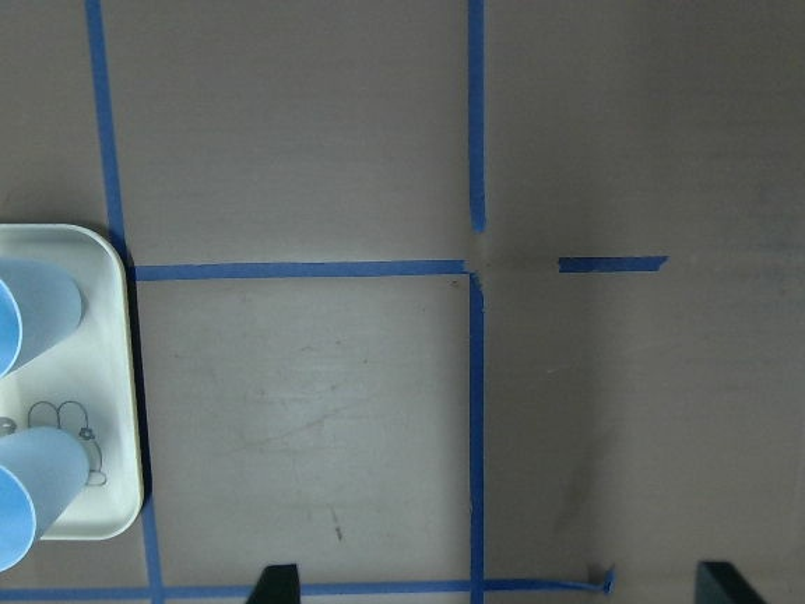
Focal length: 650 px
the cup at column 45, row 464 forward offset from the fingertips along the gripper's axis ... 24.2 centimetres
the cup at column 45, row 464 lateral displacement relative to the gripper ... 26.8 centimetres left
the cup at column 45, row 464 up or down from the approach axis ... down
